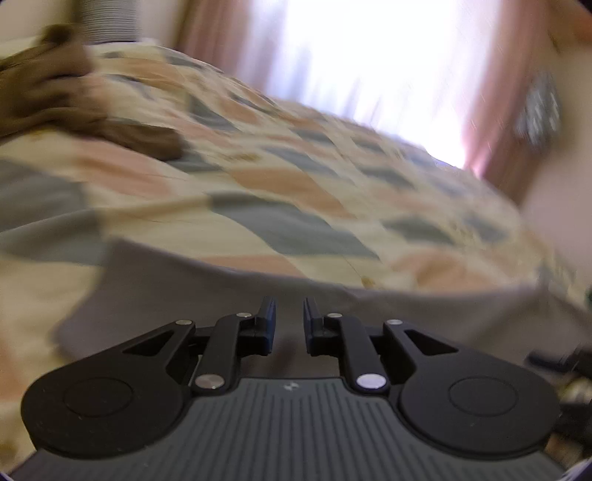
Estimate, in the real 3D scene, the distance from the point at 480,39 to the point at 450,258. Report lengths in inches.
Estimated: 81.5in.
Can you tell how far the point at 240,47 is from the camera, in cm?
That's 151.6cm.
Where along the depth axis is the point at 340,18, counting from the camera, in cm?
136.7cm from the camera.
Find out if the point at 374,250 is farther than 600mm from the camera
no
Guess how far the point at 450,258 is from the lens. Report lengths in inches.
Approximately 14.4in.
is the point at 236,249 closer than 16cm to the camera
no
